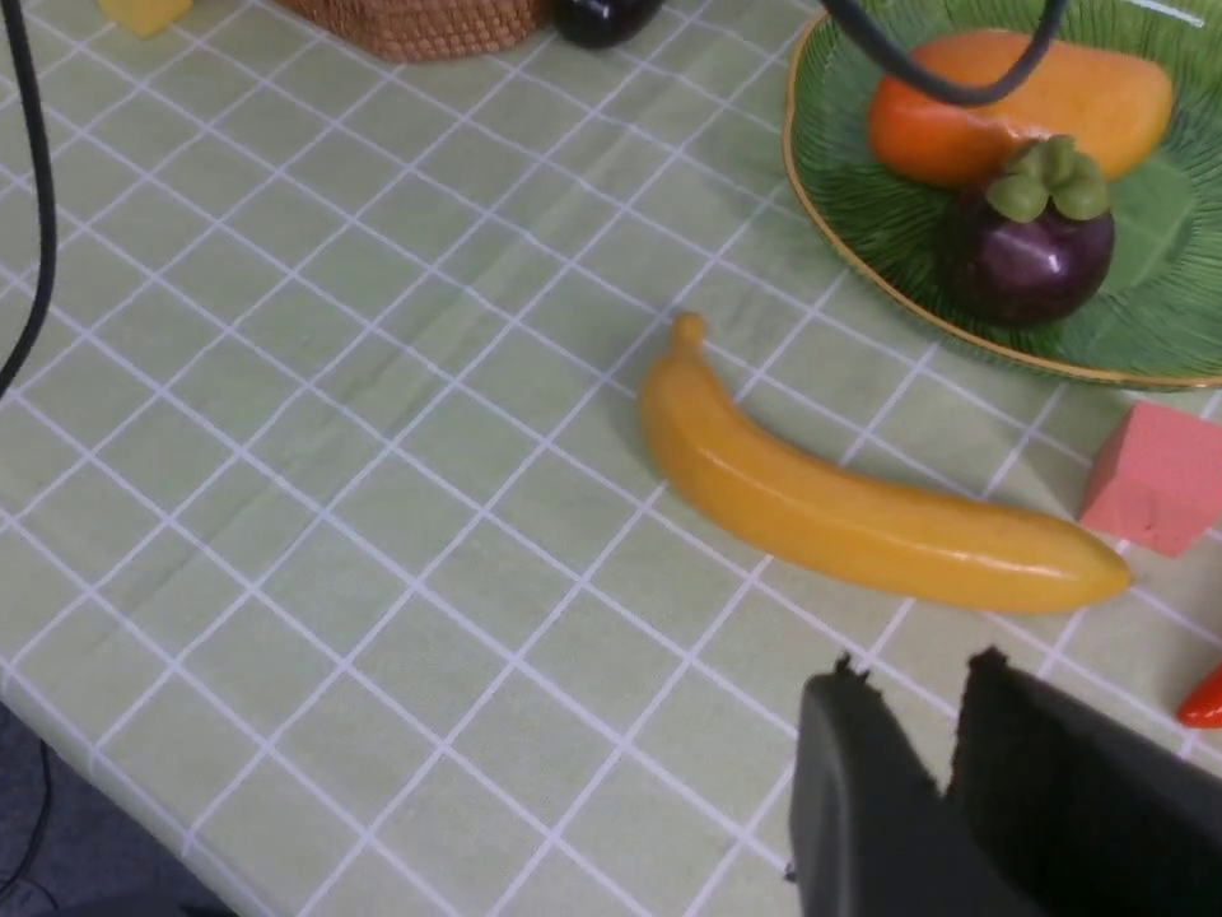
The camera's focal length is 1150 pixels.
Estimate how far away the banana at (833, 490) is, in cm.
40.1
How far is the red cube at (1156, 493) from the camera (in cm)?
40.5
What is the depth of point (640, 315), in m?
0.493
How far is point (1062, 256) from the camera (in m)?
0.433
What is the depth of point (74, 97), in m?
0.579
